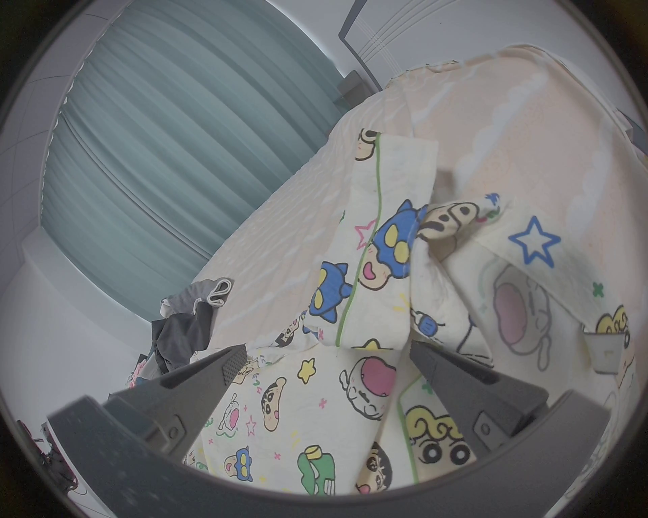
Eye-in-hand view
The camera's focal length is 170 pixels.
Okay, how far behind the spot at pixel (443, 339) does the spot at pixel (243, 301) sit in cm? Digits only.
27.0
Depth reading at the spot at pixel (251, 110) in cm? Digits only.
86.6
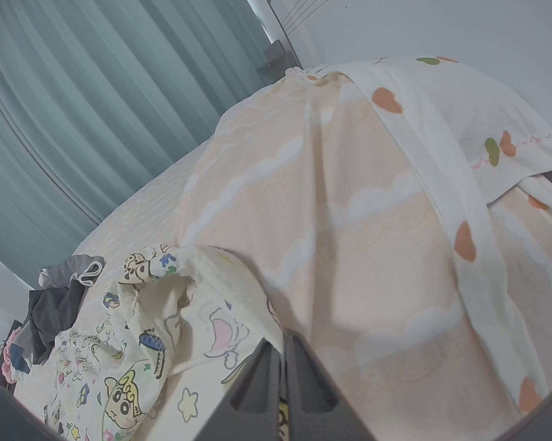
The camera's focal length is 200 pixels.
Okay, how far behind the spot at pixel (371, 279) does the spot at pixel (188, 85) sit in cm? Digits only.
93.6
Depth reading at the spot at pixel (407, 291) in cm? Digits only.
9.7
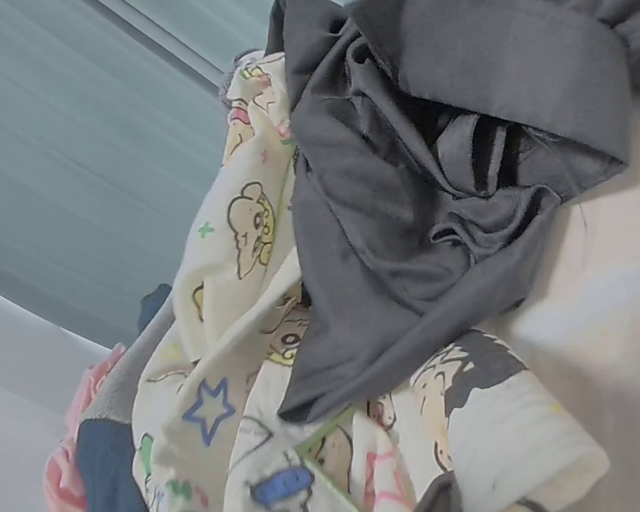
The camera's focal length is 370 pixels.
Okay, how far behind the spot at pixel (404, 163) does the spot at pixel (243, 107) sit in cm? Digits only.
5.5
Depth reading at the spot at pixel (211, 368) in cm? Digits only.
14.1
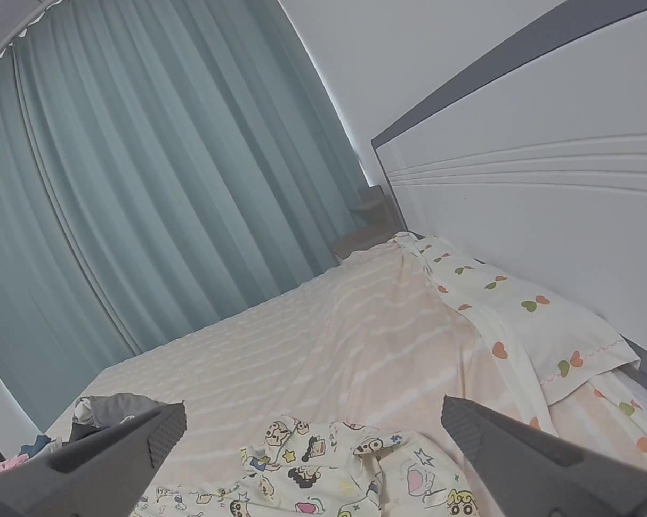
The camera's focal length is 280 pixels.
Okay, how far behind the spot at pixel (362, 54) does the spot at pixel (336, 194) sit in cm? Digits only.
76.0
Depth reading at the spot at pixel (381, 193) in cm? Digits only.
128.8
